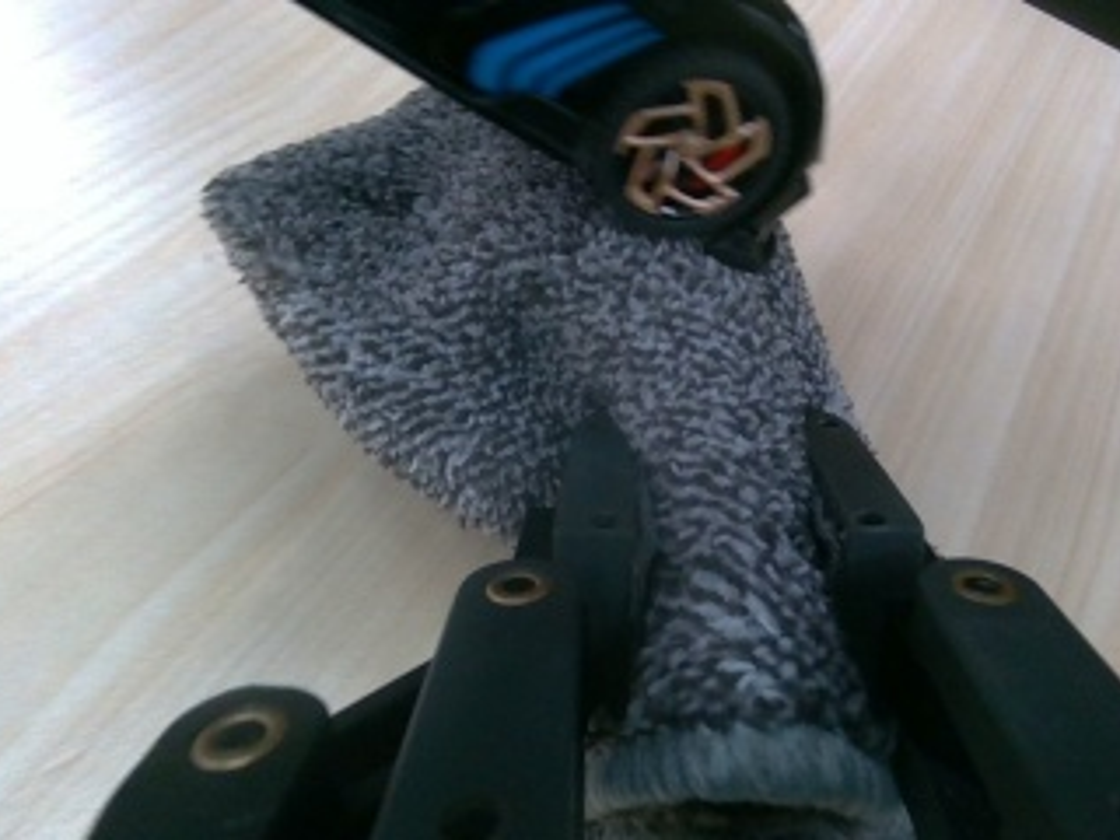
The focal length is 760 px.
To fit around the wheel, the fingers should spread two centimetres.
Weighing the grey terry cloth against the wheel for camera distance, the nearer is the wheel.
